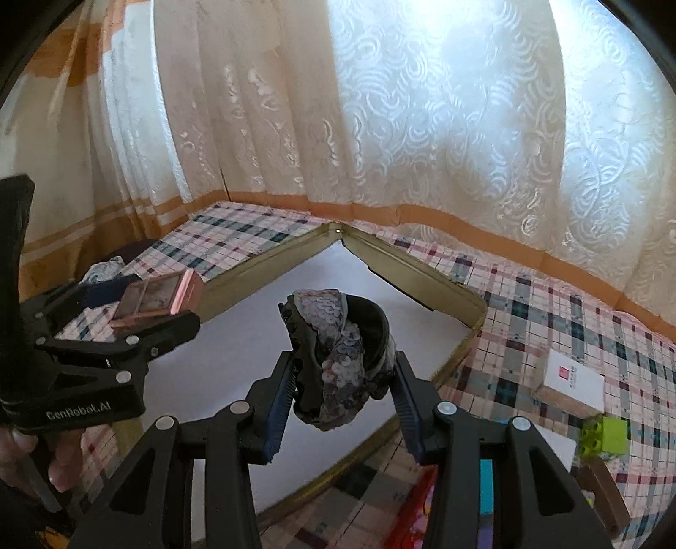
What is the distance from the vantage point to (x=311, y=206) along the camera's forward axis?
0.412 metres

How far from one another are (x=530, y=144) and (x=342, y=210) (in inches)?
11.07

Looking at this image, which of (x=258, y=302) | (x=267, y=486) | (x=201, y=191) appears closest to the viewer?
(x=267, y=486)

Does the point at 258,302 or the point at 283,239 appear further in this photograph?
the point at 283,239

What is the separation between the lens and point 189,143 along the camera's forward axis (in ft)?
1.374

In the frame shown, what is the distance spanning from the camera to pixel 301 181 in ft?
1.310

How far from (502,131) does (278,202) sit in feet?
1.253

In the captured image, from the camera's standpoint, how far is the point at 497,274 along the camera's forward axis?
0.280 meters

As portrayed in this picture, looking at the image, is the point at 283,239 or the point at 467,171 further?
the point at 283,239

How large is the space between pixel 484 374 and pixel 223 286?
259 millimetres

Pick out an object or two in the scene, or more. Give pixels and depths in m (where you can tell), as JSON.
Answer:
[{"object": "sequined black hair clip", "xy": [338, 355], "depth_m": 0.095}, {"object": "white box", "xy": [573, 376]}]

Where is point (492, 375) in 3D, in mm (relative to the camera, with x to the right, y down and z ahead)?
(130, 73, 189)

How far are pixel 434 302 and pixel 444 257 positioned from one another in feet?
0.348

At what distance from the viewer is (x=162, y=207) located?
0.573 m

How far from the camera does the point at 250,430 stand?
65mm

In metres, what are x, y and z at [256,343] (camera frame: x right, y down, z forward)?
(-0.077, 0.048, 0.225)

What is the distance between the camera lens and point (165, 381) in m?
0.189

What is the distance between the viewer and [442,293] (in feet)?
0.720
